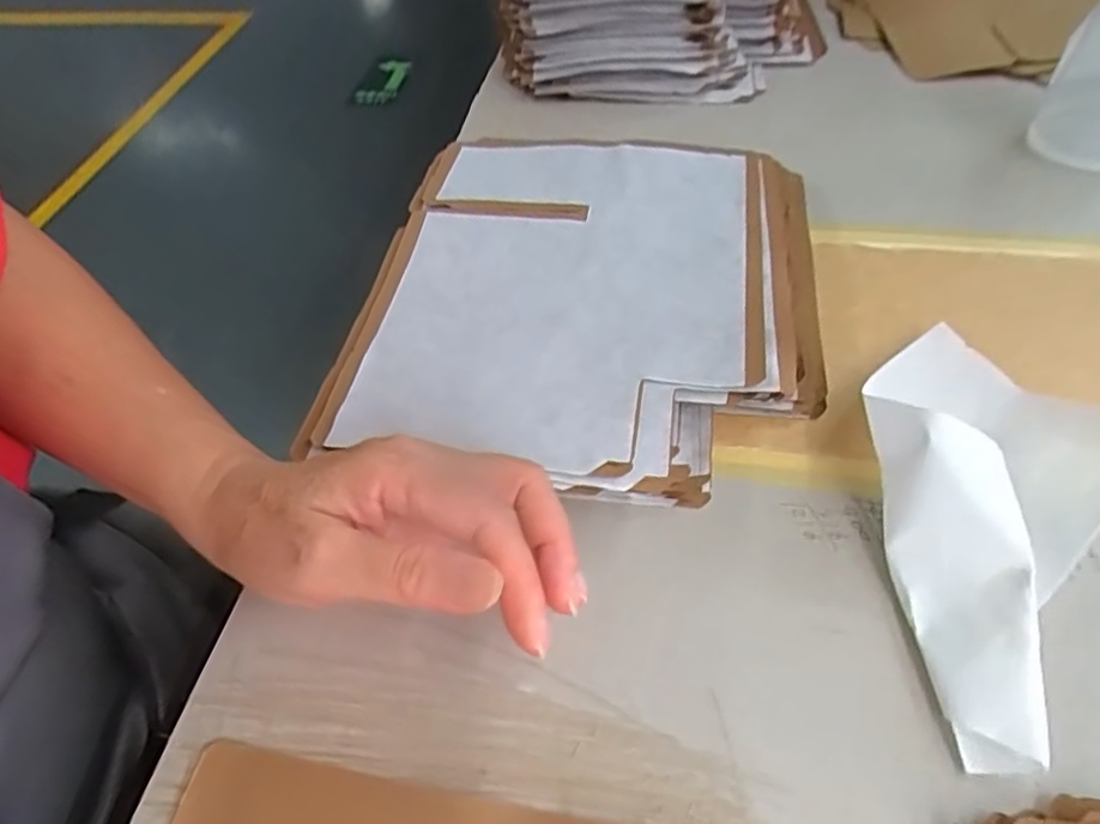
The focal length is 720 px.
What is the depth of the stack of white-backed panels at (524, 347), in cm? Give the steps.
Edges: (314, 398), (825, 398)
Actual size ~ 26.9 cm
Size in pixels = 825 - 314 = 511 px
Distance from the camera = focal length * actual size / size in pixels = 720 * 26.9 / 511 = 37.9 cm
